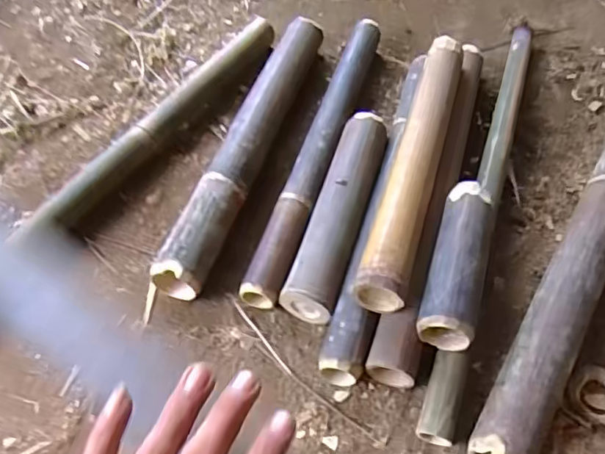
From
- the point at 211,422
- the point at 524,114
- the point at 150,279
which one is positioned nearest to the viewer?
the point at 211,422

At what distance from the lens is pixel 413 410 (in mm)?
629

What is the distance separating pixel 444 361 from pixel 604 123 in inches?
20.43

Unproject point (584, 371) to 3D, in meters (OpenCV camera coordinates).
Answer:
(0.323, 0.165, 0.642)

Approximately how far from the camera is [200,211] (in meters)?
0.72

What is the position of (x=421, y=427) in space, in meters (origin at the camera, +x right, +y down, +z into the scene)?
(0.126, 0.212, 0.593)

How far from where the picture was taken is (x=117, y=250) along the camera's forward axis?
0.75 m

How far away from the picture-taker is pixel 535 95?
36.68 inches

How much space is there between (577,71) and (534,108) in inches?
4.60

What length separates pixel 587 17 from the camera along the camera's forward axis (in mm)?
1019

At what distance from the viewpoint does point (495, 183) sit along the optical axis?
77.1 centimetres

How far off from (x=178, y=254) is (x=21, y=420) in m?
0.25

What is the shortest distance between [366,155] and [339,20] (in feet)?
1.35

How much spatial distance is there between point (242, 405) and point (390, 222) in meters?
0.41

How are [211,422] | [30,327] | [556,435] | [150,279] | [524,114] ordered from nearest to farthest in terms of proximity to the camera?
[211,422] < [556,435] < [30,327] < [150,279] < [524,114]

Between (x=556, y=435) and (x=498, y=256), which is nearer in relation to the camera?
(x=556, y=435)

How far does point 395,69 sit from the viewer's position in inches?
38.65

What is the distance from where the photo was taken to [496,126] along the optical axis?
83.6cm

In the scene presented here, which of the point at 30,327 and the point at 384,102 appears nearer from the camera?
the point at 30,327

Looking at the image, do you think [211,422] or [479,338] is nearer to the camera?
[211,422]

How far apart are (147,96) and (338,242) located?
0.44 m

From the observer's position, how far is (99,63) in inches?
38.44

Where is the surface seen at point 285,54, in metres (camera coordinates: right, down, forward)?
(-0.027, -0.274, 0.892)
